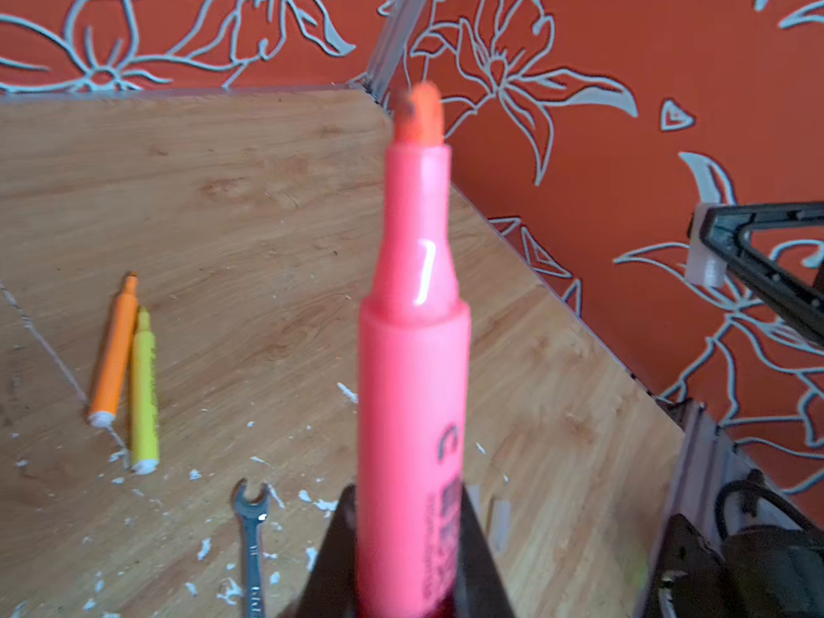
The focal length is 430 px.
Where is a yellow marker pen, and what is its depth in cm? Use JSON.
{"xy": [145, 442], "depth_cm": 29.4}
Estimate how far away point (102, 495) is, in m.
0.277
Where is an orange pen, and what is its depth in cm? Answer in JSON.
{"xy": [110, 377], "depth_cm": 30.9}
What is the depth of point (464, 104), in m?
0.746
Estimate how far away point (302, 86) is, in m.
0.708
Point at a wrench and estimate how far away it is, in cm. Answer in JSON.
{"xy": [252, 509], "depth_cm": 30.6}
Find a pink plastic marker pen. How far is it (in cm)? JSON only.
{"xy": [415, 313], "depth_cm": 5.4}
